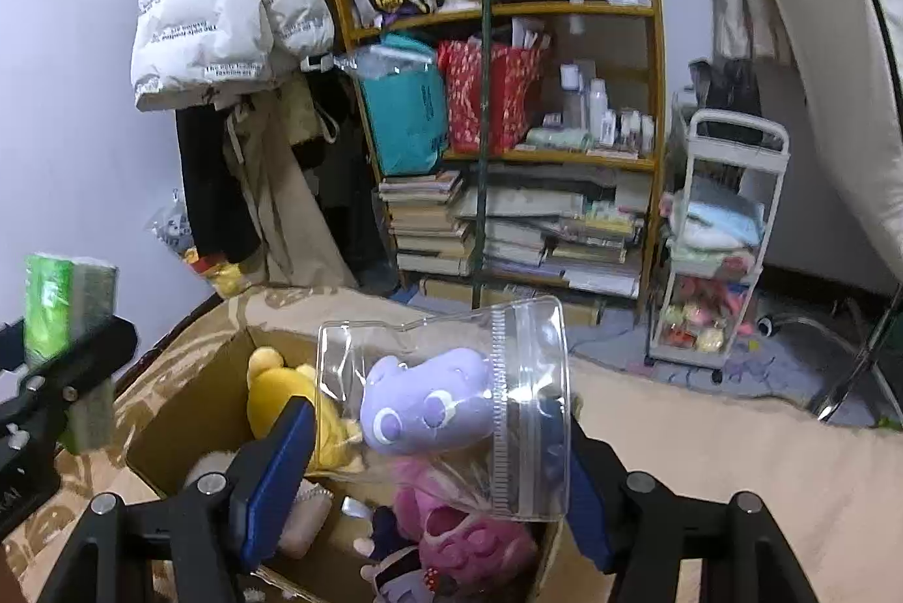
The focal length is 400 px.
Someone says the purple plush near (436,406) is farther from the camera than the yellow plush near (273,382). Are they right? no
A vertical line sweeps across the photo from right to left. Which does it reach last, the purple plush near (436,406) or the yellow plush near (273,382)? the yellow plush
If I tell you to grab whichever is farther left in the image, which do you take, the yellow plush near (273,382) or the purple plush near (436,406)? the yellow plush
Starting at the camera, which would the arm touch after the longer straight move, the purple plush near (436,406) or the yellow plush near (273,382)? the yellow plush
